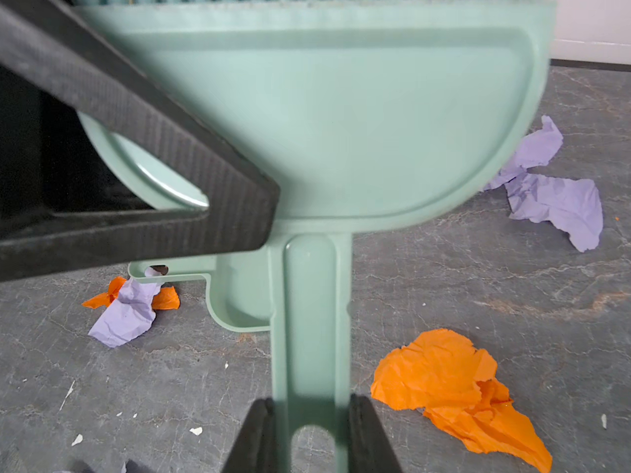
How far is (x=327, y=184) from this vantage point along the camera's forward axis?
0.266 feet

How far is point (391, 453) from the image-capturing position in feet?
0.238

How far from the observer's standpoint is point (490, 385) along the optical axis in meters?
0.256

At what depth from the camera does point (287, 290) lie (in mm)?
88

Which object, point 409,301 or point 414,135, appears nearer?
point 414,135

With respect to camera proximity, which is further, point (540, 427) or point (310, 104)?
point (540, 427)

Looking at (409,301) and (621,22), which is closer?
(409,301)

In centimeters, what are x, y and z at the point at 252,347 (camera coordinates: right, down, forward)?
(-6.1, 9.9, 32.1)

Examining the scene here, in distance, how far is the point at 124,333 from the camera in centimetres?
33.3

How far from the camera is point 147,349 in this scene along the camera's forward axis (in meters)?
0.339

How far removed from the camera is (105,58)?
0.194ft

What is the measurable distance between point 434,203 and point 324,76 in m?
0.040

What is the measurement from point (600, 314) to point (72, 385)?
493mm

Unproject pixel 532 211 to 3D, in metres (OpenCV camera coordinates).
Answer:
(0.206, -0.023, 0.317)

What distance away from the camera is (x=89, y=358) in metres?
0.345

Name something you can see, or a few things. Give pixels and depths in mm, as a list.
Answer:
- pale green plastic hand brush [338, 126]: 79 mm

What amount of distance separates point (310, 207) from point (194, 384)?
292 mm

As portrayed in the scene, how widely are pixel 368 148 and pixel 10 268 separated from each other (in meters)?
0.085
